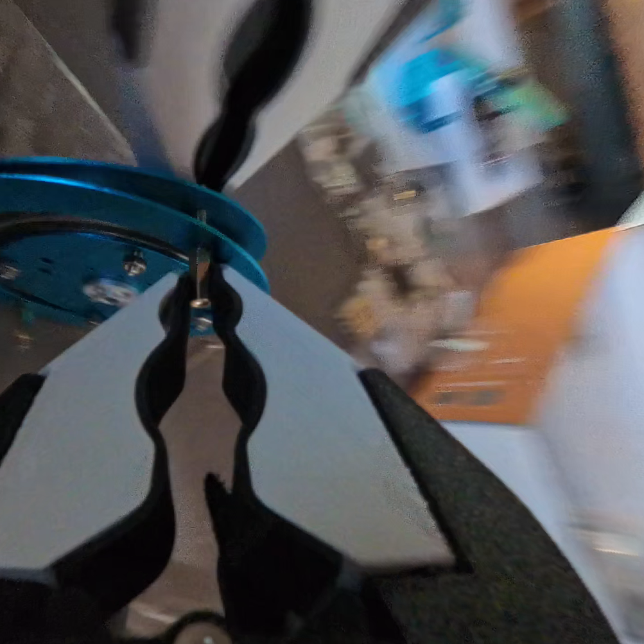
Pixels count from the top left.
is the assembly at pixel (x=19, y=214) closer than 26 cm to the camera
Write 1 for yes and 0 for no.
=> 1
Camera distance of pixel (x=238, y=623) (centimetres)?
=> 25.7 cm
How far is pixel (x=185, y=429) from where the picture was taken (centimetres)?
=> 25.4 cm
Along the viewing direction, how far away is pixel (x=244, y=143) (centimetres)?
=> 13.4 cm
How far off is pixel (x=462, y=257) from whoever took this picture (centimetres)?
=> 48.2 cm
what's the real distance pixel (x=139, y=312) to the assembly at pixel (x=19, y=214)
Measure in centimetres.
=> 5.1 cm
